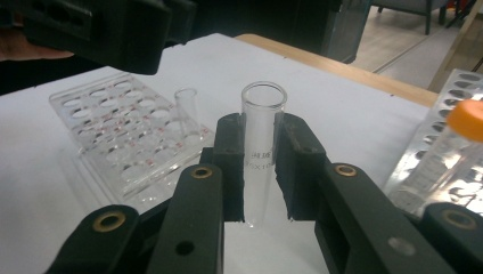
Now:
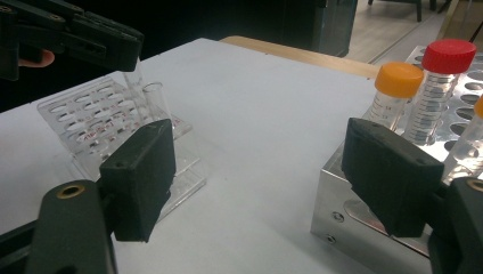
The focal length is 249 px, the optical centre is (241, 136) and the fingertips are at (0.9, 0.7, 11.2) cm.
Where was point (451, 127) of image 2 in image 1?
out of view
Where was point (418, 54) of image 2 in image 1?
[457, 78]
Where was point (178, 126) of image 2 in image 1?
[206, 137]
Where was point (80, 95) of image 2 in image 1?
[95, 88]
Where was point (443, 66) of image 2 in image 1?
out of view
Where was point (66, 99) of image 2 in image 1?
[81, 92]
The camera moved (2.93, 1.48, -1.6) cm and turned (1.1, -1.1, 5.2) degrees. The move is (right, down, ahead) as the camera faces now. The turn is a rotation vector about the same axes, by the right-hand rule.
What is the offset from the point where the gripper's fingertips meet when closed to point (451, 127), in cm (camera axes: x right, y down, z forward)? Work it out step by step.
Match in image 1: out of view, so can't triangulate
Depth ≈ 17.2 cm
Right of the camera ≈ 14.7 cm
Down from the camera ≈ -0.7 cm
From the fingertips = (right, down, depth) - fingertips = (14.7, -0.7, 17.2) - (0.9, 0.7, 11.2) = (13.8, -1.4, 6.0) cm
Between the fingers? no
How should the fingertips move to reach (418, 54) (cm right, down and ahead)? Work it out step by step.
Match in image 1: (457, 78)
Lens distortion: small
Corrected for the turn = (457, 78) rotated by (-1.1, 1.1, -5.2) degrees = (458, 62)
Parallax in x = 458 - 418 = 40 px
Pixels from centre = 458 - 241 = 217 px
Depth = (focal length × move right - pixels from centre × move ahead) / parallax = (249 × 2.93 - 217 × (-1.6)) / 40 = (729.57 - (-347.2)) / 40 = 1076.77 / 40 = 26.9 cm
Right of the camera ≈ 19.4 cm
Down from the camera ≈ -9.1 cm
From the fingertips = (right, down, depth) - fingertips = (19.4, -9.1, 26.9) - (0.9, 0.7, 11.2) = (18.5, -9.8, 15.7) cm
Between the fingers? no
